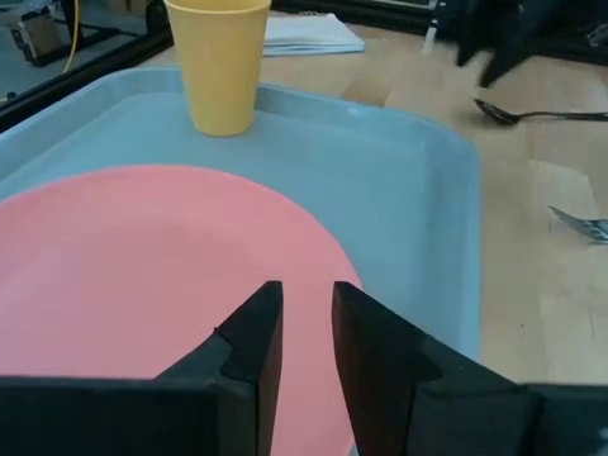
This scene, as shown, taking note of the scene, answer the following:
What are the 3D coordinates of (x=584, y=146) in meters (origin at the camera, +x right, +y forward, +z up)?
(0.259, 0.402, 0.076)

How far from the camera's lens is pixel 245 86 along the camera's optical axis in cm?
33.5

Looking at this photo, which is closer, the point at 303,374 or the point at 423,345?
the point at 423,345

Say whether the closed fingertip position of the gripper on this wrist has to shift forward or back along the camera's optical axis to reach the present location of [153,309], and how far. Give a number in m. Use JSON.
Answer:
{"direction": "forward", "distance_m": 0.107}

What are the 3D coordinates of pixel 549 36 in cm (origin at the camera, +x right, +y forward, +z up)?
(16.7, 29.5, 13.1)

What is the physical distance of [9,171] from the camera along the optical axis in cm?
28.3

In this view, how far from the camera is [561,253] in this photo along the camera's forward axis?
11.45 inches

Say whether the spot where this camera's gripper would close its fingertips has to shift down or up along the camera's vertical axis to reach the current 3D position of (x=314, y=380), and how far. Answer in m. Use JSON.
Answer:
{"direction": "down", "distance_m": 0.052}

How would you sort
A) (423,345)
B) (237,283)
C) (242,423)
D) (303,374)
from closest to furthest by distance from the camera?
(242,423)
(423,345)
(303,374)
(237,283)

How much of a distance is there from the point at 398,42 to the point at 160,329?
535 millimetres

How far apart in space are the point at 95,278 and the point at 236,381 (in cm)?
20.5

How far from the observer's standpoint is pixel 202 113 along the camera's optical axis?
34.0 cm

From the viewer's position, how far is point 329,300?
0.227 meters

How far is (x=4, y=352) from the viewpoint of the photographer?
0.188 metres

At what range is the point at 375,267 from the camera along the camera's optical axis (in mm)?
261

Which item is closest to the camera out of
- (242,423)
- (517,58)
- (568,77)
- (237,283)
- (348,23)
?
(242,423)

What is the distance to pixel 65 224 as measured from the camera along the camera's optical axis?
9.86 inches

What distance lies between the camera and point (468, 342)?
0.659 feet

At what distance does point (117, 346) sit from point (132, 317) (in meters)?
0.018

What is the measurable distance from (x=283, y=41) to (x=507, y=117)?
0.278 meters

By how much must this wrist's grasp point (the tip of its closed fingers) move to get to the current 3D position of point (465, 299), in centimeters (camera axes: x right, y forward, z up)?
(8.3, 11.0, -1.7)

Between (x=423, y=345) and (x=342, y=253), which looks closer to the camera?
(x=423, y=345)

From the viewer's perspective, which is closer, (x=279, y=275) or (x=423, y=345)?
(x=423, y=345)

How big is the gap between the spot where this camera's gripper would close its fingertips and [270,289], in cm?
1.4

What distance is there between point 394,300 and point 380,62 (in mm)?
382

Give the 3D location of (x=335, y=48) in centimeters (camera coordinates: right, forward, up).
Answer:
(3.9, 53.4, 23.1)

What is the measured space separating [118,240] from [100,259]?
0.060 feet
